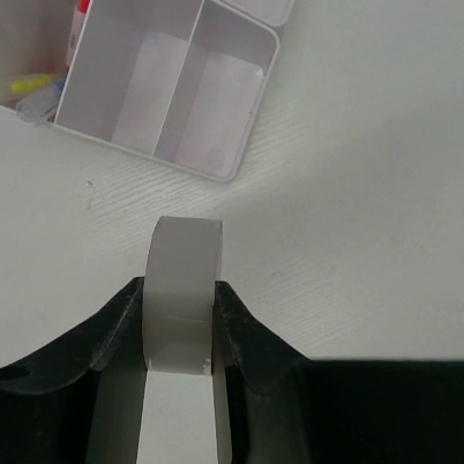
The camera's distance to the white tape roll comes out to 13.4 cm.
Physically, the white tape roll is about 4.8 cm in length.
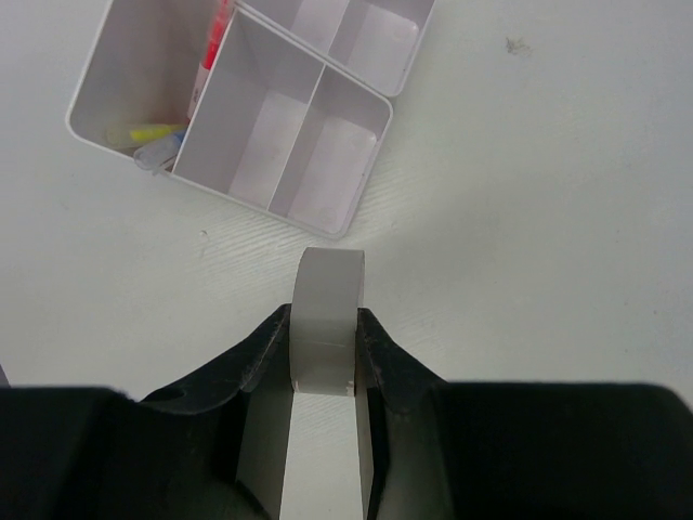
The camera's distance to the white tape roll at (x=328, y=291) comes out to 13.3 cm.
